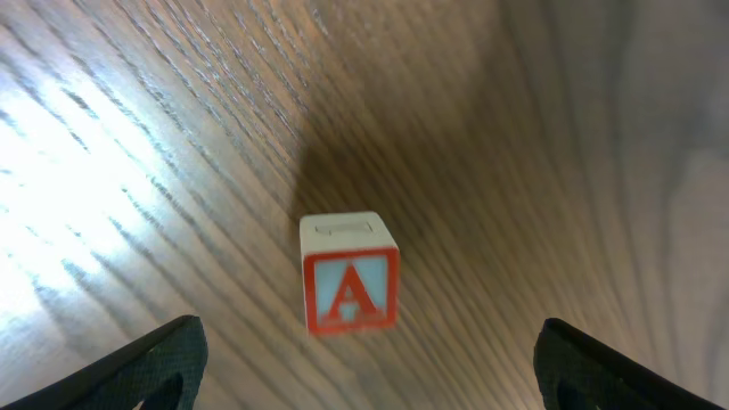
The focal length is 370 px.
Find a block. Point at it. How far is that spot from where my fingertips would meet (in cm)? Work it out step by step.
Where the fingertips would meet: at (363, 336), depth ≈ 9.5 cm
Block: at (350, 252), depth ≈ 11.4 cm
Ahead = object depth - fingertip depth = 11.4 - 9.5 = 1.9 cm
Right of the fingertips ≈ -0.4 cm
Down from the fingertips ≈ -1.9 cm
Total distance = √(ahead² + right² + down²) = √(1.9² + (-0.4)² + (-1.9)²) = 2.7 cm
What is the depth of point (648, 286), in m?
0.19
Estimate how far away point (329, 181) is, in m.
0.14
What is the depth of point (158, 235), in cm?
13.1
